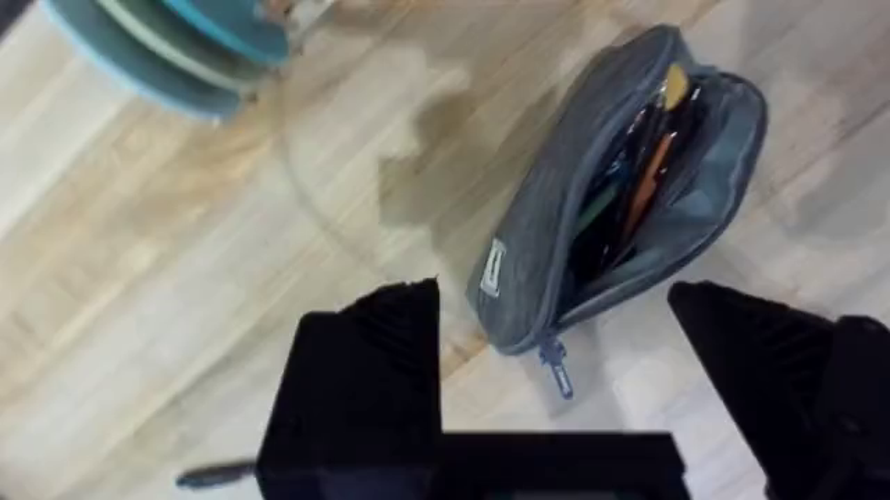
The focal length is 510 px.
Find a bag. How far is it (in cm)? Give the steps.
Position in the image: (586, 168)
Endpoints: (513, 353), (711, 68)
Span in the image = √((711 − 513)² + (353 − 68)²) = 347 px
True span ≈ 22.0 cm
Distance = focal length × true span ÷ span in the image = 510 × 22.0 ÷ 347 = 32.3 cm
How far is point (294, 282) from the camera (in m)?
0.40
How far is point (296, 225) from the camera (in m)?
0.39
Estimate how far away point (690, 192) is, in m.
0.31
